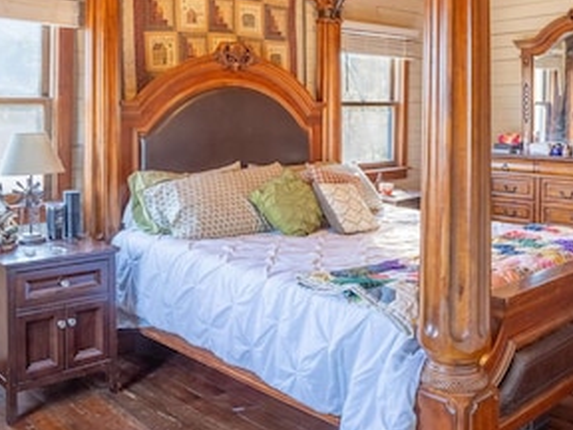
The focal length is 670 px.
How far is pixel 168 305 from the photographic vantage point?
132 inches

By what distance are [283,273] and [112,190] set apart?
4.48 feet

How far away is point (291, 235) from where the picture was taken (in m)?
3.68

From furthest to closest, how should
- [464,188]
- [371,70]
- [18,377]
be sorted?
[371,70]
[18,377]
[464,188]

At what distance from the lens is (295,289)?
8.85ft

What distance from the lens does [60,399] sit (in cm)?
331

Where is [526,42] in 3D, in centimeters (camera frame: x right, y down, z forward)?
(224, -162, 616)

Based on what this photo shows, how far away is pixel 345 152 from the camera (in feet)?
18.7

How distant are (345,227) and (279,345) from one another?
121 cm

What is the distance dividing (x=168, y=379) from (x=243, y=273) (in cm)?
96

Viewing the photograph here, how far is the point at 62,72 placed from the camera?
379 centimetres

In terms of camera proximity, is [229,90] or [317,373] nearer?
[317,373]

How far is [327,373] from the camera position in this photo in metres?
2.53

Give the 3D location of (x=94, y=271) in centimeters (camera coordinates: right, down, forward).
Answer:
(-94, 27, 326)

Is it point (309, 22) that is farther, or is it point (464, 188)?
point (309, 22)

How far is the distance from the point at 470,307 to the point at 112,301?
6.16ft

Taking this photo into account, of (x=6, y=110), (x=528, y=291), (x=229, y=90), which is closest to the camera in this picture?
(x=528, y=291)

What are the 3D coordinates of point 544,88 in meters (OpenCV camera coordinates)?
(2.38, -1.18, 6.14)

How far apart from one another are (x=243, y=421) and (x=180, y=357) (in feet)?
2.91

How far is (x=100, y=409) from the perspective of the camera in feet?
10.6

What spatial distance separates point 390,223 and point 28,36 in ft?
7.94

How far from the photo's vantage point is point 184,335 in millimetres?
3295
